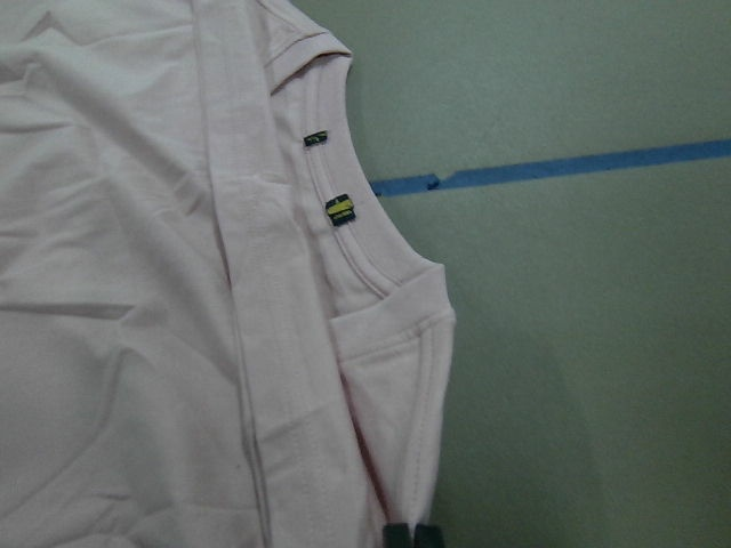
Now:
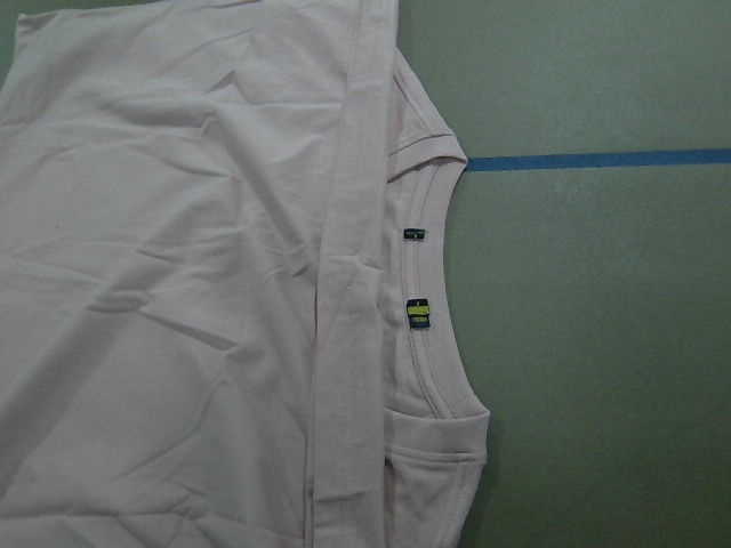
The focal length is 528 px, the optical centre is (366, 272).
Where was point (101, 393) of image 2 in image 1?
out of view
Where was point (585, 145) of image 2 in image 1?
[623, 142]
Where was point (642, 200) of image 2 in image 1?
[705, 201]
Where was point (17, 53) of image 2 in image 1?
out of view
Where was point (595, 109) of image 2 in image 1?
[624, 98]
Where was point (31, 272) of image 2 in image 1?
out of view
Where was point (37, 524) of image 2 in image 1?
out of view
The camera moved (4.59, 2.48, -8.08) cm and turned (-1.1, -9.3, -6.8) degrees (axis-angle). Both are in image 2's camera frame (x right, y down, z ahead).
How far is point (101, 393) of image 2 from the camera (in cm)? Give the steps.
Match in image 1: out of view, so can't triangulate
Depth by eye ≈ 30.5 cm
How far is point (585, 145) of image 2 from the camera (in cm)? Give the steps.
Match in image 1: (623, 142)
Lens distortion: small
With the camera's turn undone = (623, 142) rotated by (1.1, 9.3, 6.8) degrees = (757, 157)
Parallax in x = 757 − 585 = 172 px
Pixels from centre = 757 − 366 = 391 px
Depth = (focal length × move right − pixels from centre × move ahead) / parallax = (528 × 4.59 − 391 × (-8.08)) / 172 = (2423.52 − (-3159.28)) / 172 = 5582.8 / 172 = 32.5 cm
